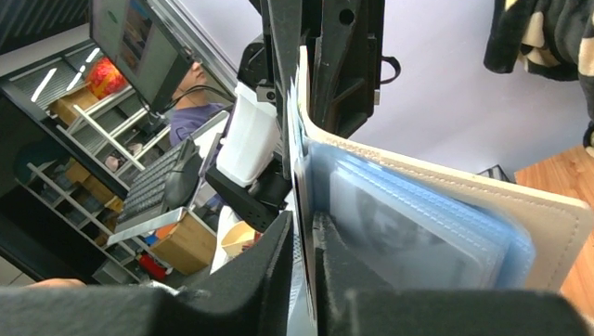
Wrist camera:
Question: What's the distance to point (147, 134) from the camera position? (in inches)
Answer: 174.1 inches.

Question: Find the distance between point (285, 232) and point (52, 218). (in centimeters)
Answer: 488.8 centimeters.

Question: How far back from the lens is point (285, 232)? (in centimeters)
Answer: 12.4 centimeters.

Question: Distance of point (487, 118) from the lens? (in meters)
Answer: 0.665 meters.

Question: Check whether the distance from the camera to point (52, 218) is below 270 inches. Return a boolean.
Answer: True

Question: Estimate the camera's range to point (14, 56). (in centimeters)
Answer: 408.6 centimeters.

